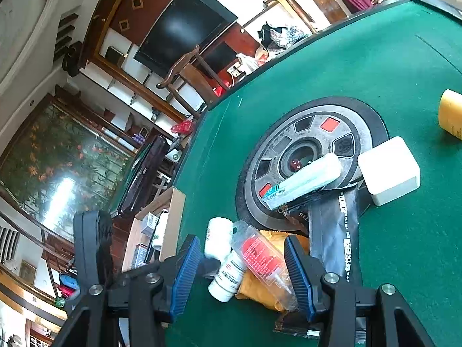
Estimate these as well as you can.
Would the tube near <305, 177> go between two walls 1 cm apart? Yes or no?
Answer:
no
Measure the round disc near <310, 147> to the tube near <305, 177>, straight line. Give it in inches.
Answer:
3.8 in
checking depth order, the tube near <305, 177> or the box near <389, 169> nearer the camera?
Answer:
the box
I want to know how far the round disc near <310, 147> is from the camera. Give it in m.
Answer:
0.252 m
